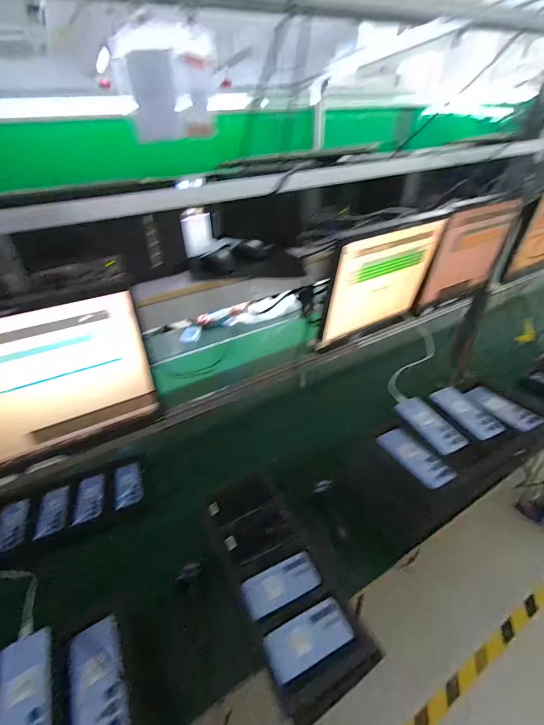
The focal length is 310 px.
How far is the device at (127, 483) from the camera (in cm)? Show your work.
Endpoints: (129, 463), (129, 507)
Real span ~ 15.4 cm
Span in pixels = 507 - 463 = 44 px
Depth = focal length * real span / span in pixels = 310 * 15.4 / 44 = 108.5 cm
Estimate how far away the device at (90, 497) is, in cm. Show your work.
Endpoints: (93, 475), (85, 523)
Real span ~ 16.0 cm
Span in pixels = sqrt((93 - 85)**2 + (523 - 475)**2) = 49 px
Depth = focal length * real span / span in pixels = 310 * 16.0 / 49 = 101.2 cm
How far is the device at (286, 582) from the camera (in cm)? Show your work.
Endpoints: (245, 604), (315, 565)
Real span ~ 18.6 cm
Span in pixels = sqrt((315 - 245)**2 + (604 - 565)**2) = 80 px
Depth = focal length * real span / span in pixels = 310 * 18.6 / 80 = 72.1 cm
